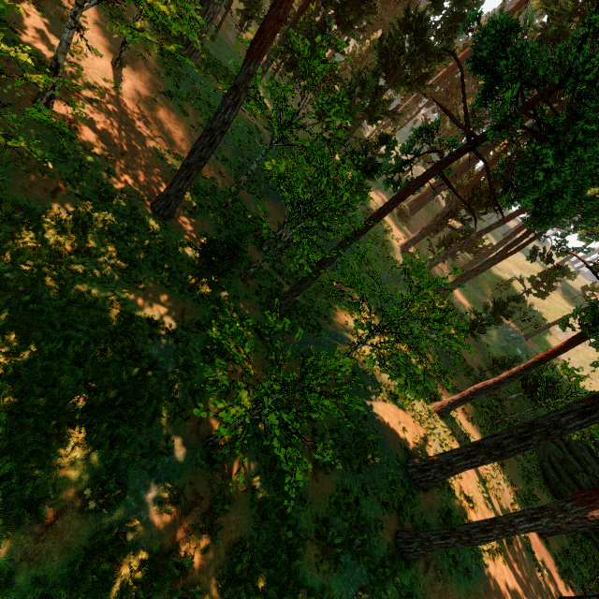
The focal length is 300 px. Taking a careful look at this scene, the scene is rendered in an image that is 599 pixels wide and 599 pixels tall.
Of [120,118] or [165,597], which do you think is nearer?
[165,597]

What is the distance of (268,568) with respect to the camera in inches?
315

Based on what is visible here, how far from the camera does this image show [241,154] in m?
23.5

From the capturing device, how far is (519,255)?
218 feet

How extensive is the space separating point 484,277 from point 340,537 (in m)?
50.4

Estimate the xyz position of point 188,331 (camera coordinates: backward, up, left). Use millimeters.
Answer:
(-11023, -1188, 4082)

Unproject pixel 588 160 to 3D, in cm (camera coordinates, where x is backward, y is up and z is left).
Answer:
(-994, 461, -958)

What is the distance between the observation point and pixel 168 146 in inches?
682

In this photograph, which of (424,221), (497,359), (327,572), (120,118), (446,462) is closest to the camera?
(327,572)

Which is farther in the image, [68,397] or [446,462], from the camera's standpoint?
[446,462]

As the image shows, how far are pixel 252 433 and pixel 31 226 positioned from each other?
951 cm

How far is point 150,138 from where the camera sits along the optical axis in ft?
54.0

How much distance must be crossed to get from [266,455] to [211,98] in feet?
85.4

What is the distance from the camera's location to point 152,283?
11.2 metres

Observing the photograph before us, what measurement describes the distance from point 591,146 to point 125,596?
53.7 ft

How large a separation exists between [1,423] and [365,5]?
45005mm

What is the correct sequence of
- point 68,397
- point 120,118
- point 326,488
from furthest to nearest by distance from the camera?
point 120,118, point 326,488, point 68,397

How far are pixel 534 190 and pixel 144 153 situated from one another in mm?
17056

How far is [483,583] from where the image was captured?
12109mm

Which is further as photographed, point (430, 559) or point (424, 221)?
point (424, 221)

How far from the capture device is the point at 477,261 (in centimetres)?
4328

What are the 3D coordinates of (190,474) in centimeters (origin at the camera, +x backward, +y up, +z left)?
(-816, -478, 297)

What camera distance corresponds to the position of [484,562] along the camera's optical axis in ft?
41.6
